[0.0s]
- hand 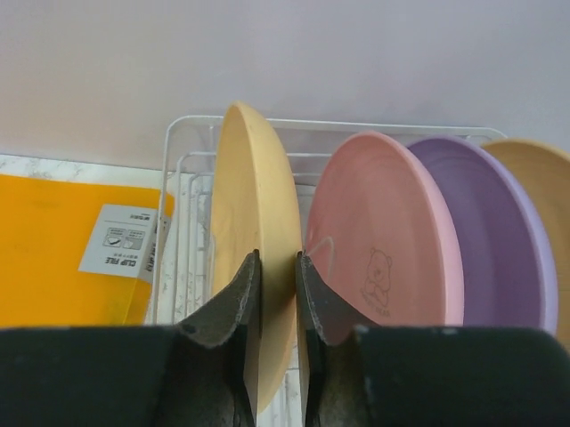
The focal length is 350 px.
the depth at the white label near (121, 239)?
0.323m
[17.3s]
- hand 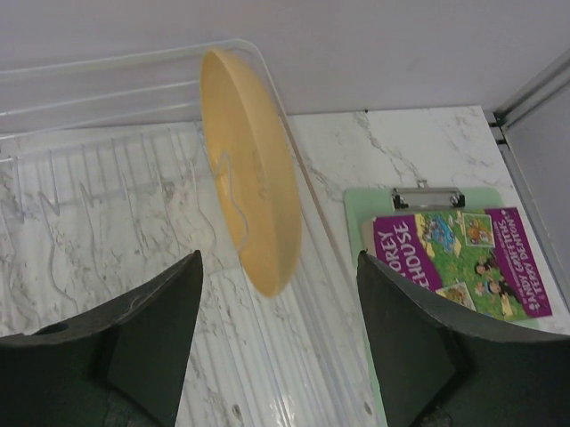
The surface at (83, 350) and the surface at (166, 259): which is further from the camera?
The surface at (166, 259)
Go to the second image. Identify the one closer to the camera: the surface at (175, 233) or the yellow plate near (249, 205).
The yellow plate near (249, 205)
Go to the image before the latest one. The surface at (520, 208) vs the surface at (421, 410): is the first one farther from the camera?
Yes
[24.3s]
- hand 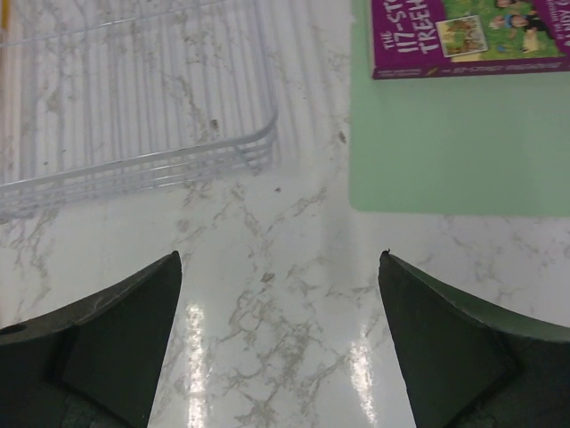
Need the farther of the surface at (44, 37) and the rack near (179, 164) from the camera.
The surface at (44, 37)
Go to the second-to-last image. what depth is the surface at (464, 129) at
0.490m
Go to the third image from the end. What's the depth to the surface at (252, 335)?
0.084m
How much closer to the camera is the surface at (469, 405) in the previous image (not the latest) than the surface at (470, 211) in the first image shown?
0.138m
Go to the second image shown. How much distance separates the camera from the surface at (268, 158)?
0.197m
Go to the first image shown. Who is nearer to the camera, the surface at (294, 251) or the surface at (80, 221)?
The surface at (294, 251)
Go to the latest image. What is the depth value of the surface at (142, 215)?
0.340m
